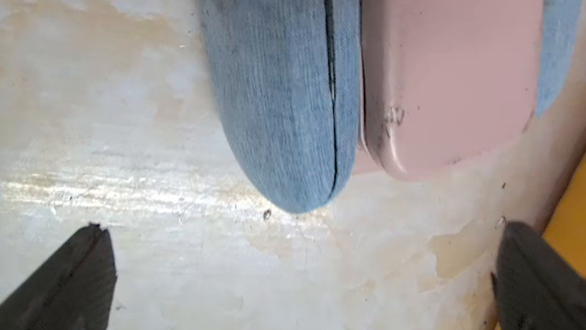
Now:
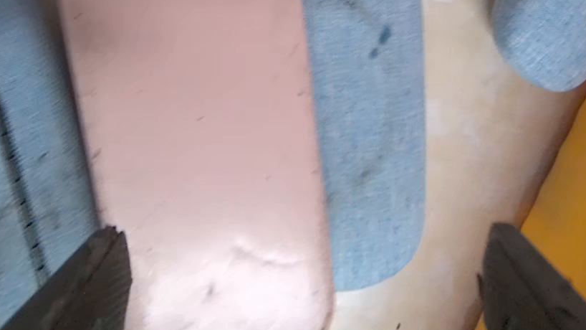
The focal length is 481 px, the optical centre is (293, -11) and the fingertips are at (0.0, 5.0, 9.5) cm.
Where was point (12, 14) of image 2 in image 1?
out of view
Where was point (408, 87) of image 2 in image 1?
out of view
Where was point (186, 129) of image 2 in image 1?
out of view
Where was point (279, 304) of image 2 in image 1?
[502, 92]
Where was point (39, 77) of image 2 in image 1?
out of view
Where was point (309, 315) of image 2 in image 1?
[520, 109]
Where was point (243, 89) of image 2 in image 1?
out of view
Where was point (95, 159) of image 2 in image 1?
out of view
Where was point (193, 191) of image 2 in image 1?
out of view
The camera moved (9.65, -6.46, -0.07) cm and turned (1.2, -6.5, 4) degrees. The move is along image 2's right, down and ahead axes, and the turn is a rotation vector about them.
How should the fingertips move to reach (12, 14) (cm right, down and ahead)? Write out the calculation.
In image 1: out of view, so can't triangulate
Depth: about 12.7 cm
Right of the camera = (x - centre x) * depth / focal length = (12 - 293) * 12.7 / 481 = -7.4 cm
Down from the camera = (y - centre y) * depth / focal length = (14 - (-11)) * 12.7 / 481 = 0.7 cm
Offset = (right, down, depth) - fingertips = (-7.4, 0.7, 12.7) - (0.0, 5.0, 9.5) = (-7.4, -4.3, 3.2) cm
Between the fingers? no
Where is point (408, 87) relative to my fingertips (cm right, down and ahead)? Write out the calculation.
In image 1: out of view, so can't triangulate
Depth: about 18.8 cm
Right of the camera: about 4.5 cm
Down from the camera: about 3.6 cm
Offset = (right, down, depth) - fingertips = (4.5, 3.6, 18.8) - (0.0, 5.0, 9.5) = (4.5, -1.4, 9.3) cm
Between the fingers? no
